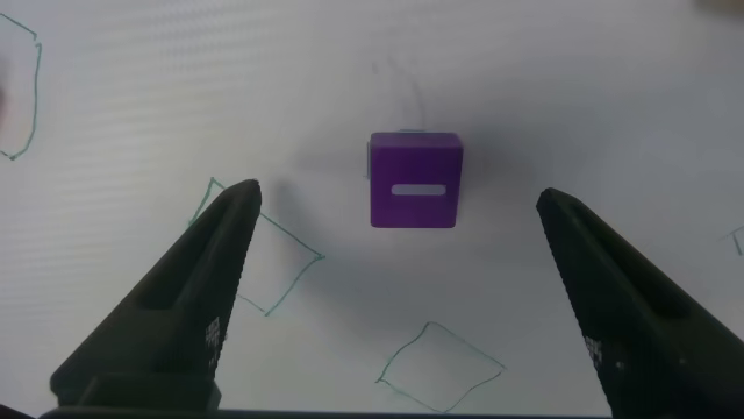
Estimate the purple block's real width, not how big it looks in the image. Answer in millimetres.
Roughly 29 mm.
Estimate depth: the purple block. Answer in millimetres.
The camera is 119 mm from the purple block.
